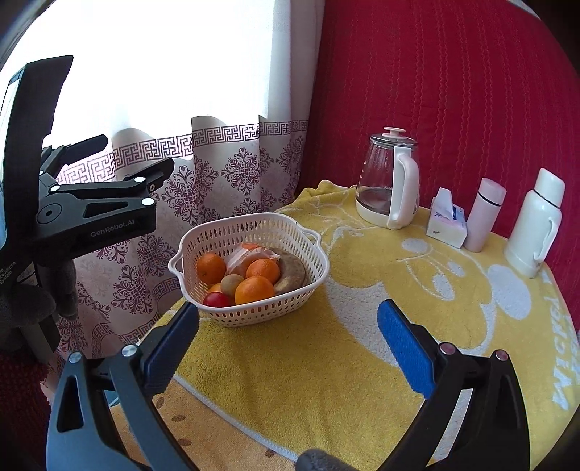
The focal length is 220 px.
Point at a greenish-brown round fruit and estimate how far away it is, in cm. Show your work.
Position in the image: (232, 283)
Edges: (224, 294), (235, 274)
Size in the image = √((235 - 224)² + (294 - 274)²) = 23 px
Actual size ≈ 2.5 cm
Depth = focal length · actual size / size in the image = 220 · 2.5 / 23 = 23.9 cm
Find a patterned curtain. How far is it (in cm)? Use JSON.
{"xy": [225, 170], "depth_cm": 63.2}
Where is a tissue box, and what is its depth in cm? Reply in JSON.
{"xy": [448, 219], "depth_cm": 38.4}
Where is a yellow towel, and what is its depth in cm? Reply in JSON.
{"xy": [344, 362], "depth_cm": 21.0}
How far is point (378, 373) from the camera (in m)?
0.20
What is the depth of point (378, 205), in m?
0.44
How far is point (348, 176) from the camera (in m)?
0.89
